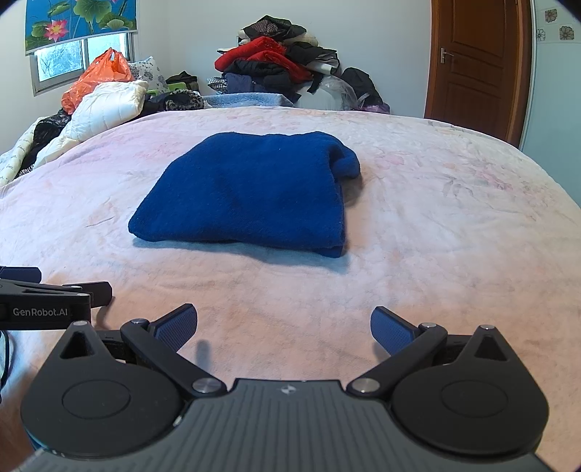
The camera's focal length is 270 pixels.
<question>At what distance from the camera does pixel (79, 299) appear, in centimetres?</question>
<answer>~12.9 centimetres</answer>
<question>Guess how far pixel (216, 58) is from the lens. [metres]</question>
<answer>~2.226 metres</answer>
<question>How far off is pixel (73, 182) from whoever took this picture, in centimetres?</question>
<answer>~37.7 centimetres</answer>
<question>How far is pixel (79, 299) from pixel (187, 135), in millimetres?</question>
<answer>~492 millimetres</answer>
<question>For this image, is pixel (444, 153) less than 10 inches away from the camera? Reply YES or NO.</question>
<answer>NO</answer>
